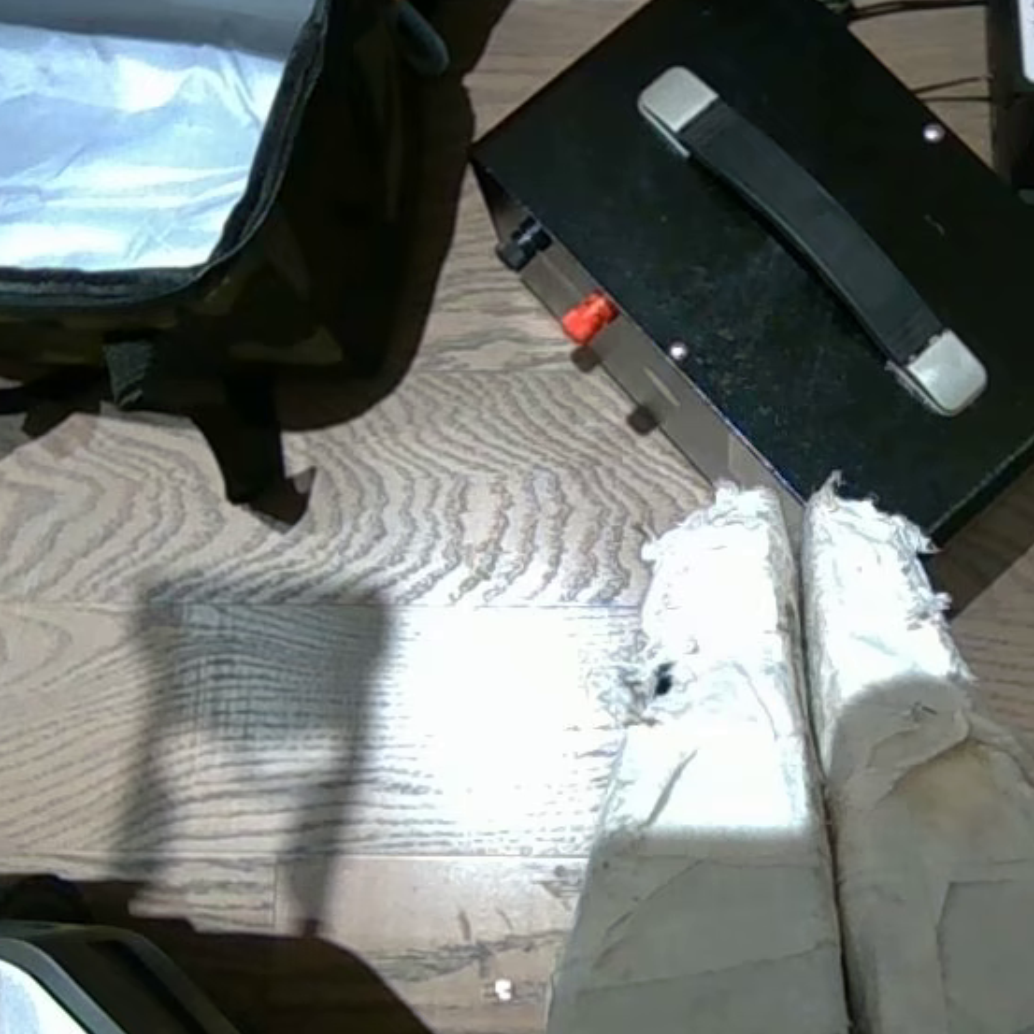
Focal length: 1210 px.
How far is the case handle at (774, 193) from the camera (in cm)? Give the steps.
Actual size ≈ 20.1 cm
Edges: (661, 77), (974, 398)
Size in pixels = √((974 − 661)² + (398 − 77)²) = 448 px
Distance = focal length × actual size ÷ size in pixels = 1210 × 20.1 ÷ 448 = 54.3 cm
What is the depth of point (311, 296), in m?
0.57
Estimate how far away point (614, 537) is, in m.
0.66
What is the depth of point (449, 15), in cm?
70.5
